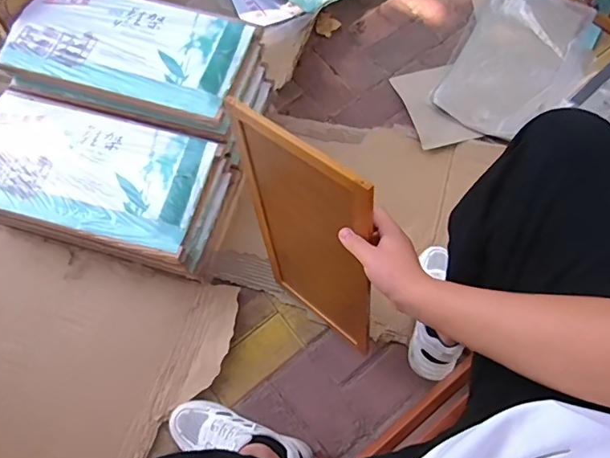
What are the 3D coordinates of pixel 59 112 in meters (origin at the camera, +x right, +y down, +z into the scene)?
(-0.515, -0.245, 1.012)

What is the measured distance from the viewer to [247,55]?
1000 mm

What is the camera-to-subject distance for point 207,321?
1.00m

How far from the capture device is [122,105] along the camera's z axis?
1008 millimetres

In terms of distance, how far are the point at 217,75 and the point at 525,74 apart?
0.78m

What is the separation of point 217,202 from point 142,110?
0.800 feet

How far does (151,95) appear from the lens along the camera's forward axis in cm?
97.5

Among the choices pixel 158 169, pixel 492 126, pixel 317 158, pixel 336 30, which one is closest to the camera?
pixel 317 158

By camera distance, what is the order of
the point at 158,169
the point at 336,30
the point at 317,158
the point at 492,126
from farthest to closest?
1. the point at 336,30
2. the point at 492,126
3. the point at 158,169
4. the point at 317,158

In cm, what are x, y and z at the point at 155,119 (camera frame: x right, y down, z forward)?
(-31.0, -22.8, 99.5)

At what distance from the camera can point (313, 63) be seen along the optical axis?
126.0cm

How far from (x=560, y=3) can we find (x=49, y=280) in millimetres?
1504

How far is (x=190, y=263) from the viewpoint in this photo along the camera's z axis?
97.6 centimetres

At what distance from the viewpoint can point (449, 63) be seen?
1313 mm

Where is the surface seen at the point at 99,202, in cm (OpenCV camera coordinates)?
(-40.0, -5.3, 93.8)

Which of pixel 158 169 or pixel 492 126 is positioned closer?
pixel 158 169

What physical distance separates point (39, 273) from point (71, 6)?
1.939 feet

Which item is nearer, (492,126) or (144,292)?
(144,292)

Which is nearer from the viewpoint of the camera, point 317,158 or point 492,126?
point 317,158

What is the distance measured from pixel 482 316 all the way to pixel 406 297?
0.09 metres

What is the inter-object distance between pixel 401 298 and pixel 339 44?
955 millimetres

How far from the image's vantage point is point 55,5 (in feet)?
3.45

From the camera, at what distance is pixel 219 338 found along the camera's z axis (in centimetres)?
97.3
